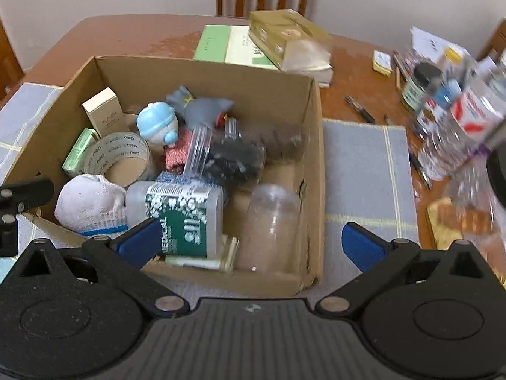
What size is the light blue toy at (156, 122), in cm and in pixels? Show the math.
Actual size: about 4.9 cm
Edge pixels: (149, 103), (165, 145)
Apparent size = sqrt((165 - 149)^2 + (145 - 103)^2) = 45 px
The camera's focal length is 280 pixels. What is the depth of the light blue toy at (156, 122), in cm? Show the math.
Distance from the camera = focal length * actual size / apparent size = 280 * 4.9 / 45 = 30.5 cm
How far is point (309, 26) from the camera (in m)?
0.412
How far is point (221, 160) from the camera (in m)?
0.262
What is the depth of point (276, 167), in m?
0.344
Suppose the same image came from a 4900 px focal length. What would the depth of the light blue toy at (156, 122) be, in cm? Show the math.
Distance from the camera = focal length * actual size / apparent size = 4900 * 4.9 / 45 = 533.6 cm
